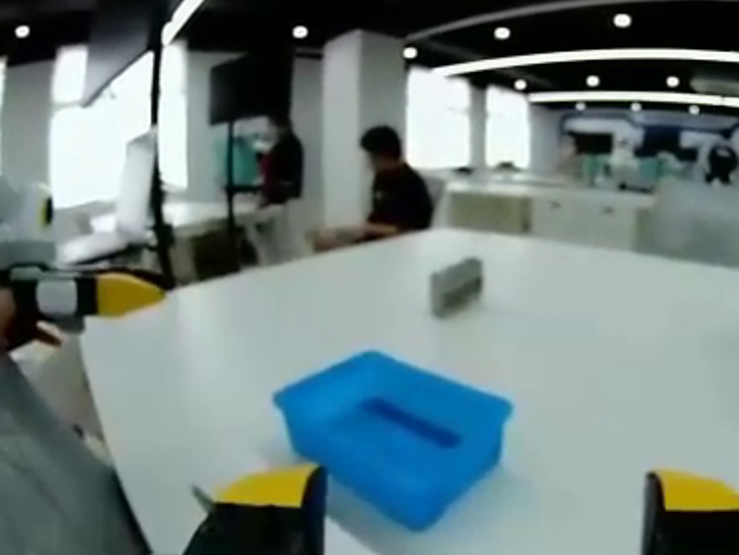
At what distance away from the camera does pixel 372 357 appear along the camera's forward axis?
0.41 meters

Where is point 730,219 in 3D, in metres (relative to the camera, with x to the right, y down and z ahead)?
(1.302, -0.216, 1.124)

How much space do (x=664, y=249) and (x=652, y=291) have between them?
0.87 m

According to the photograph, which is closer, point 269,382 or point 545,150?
point 269,382

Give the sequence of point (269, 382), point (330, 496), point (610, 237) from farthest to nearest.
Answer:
point (610, 237) > point (269, 382) > point (330, 496)

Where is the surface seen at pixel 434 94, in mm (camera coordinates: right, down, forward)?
(724, -2305, 4944)

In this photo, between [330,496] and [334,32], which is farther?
[334,32]

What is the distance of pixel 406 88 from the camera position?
154.59 inches

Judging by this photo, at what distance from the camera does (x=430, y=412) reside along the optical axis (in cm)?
36.6

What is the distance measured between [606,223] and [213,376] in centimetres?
243.5

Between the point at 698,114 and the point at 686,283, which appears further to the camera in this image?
the point at 698,114

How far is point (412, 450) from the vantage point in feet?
1.11

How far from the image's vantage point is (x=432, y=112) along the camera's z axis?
4.98m

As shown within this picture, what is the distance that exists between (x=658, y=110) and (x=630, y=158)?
753 millimetres

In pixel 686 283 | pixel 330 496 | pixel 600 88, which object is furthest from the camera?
pixel 600 88

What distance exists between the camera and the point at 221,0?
312.0 centimetres

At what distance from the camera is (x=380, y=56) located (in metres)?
3.65

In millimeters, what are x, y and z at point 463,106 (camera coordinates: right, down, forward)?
(1169, -2279, 5196)

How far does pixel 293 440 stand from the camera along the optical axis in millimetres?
350

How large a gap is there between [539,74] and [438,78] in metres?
1.29

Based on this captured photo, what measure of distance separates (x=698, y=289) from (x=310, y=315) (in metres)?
0.74

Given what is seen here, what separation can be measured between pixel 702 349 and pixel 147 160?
1118 millimetres

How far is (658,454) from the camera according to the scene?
275 millimetres
